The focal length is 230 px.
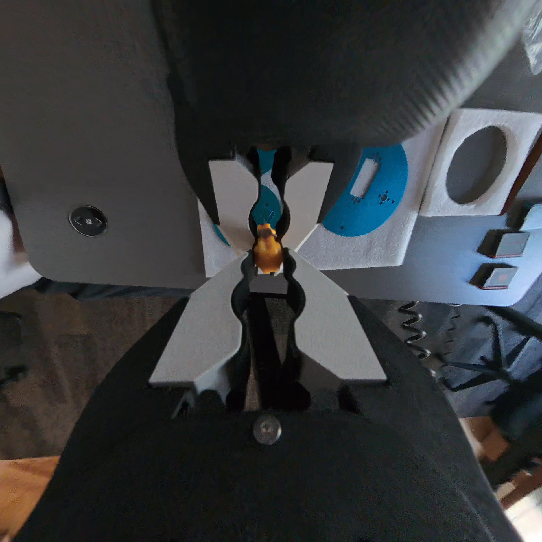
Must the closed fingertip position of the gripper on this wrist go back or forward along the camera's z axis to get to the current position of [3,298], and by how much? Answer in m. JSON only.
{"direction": "forward", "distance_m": 0.783}

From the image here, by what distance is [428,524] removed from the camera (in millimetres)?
38

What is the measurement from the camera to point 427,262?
13.65 inches

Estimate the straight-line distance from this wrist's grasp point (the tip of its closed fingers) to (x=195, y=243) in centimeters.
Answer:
14.8

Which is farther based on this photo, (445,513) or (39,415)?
(39,415)

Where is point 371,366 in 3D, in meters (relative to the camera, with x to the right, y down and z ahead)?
(0.030, 0.028, 0.067)

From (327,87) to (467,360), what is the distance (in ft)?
7.723

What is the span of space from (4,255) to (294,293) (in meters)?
0.316

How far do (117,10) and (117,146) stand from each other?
0.317ft

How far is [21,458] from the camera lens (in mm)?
1381

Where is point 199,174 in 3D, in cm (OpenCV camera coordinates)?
(-3.8, -5.0, 11.9)

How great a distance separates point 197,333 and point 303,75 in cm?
7.4

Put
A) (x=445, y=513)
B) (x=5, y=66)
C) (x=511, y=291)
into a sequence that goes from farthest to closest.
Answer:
(x=511, y=291), (x=5, y=66), (x=445, y=513)

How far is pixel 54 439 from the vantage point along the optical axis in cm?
135.1

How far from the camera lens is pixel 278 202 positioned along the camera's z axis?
0.859ft

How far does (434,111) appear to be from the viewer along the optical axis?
3.6 cm

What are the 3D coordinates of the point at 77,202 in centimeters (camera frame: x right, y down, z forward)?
(-19.5, -6.9, 23.0)

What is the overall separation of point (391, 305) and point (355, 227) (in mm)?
1233

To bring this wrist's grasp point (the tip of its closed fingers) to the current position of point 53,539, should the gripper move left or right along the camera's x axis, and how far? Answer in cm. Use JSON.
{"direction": "left", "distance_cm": 3.4}

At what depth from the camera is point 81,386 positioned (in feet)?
3.975

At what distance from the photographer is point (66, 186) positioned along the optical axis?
222 mm

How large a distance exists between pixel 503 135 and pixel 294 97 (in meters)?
0.398

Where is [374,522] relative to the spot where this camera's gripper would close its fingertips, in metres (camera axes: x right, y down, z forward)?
(0.019, 0.056, -0.115)

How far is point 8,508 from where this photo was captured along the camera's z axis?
5.203 feet

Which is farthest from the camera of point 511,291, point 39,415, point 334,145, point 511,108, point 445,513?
point 39,415

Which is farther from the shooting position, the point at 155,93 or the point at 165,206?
the point at 165,206
